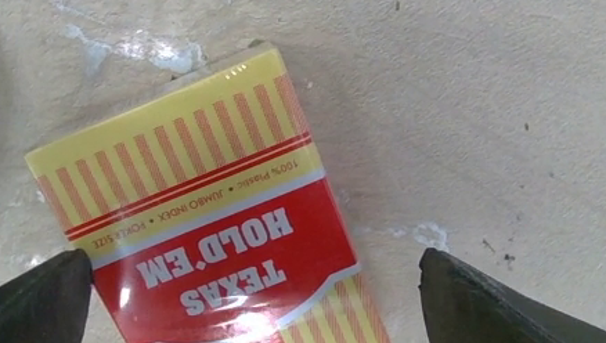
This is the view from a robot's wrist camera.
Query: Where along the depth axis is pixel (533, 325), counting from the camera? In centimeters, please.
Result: about 9.6 centimeters
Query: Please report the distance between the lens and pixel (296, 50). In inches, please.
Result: about 6.3 inches
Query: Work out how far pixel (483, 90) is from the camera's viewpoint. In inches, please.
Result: about 6.7 inches
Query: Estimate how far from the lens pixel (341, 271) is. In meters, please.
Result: about 0.154 meters
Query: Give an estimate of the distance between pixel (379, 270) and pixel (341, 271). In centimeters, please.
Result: about 3.0 centimeters
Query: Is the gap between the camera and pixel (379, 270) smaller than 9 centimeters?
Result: no
